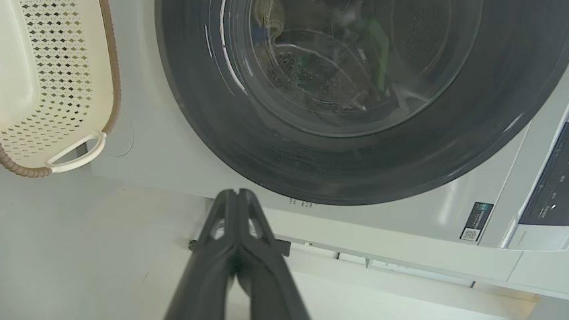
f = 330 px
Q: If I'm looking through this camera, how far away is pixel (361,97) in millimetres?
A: It's roughly 473 mm from the lens.
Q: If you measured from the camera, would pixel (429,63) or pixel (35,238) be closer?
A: It's pixel (429,63).
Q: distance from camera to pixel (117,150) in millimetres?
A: 532 mm, roughly.
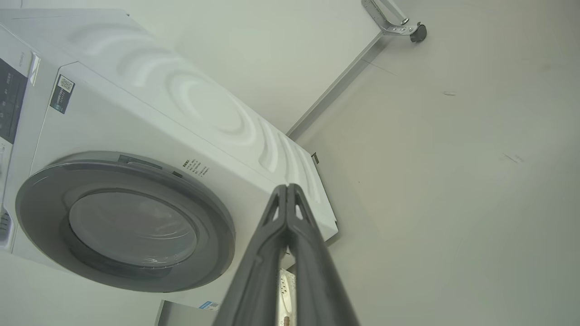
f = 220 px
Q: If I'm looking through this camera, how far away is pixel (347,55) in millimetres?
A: It's roughly 1004 mm from the lens.
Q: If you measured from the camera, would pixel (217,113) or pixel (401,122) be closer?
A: It's pixel (217,113).
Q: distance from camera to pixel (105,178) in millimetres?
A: 410 mm, roughly.
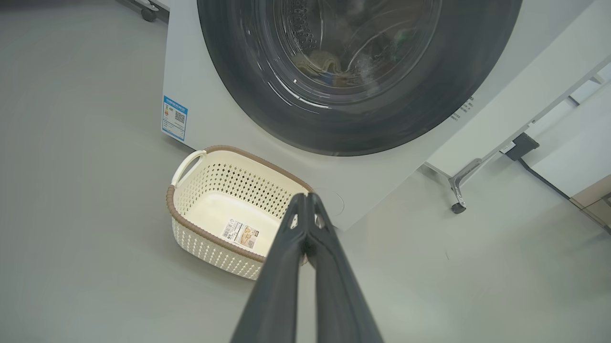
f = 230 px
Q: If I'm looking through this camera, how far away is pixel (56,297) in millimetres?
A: It's roughly 338 mm from the lens.
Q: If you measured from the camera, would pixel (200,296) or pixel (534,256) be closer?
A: It's pixel (200,296).
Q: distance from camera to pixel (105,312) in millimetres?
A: 354 mm, roughly.
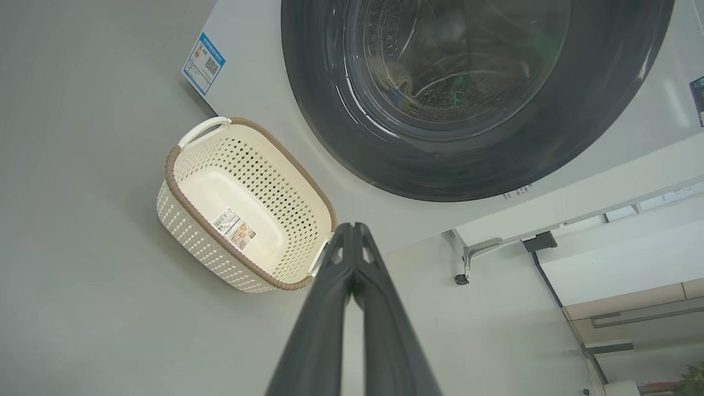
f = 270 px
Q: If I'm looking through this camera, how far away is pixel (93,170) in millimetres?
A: It's roughly 401 mm from the lens.
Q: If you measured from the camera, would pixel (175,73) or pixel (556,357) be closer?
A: It's pixel (175,73).
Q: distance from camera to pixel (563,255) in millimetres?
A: 3059 mm, roughly.
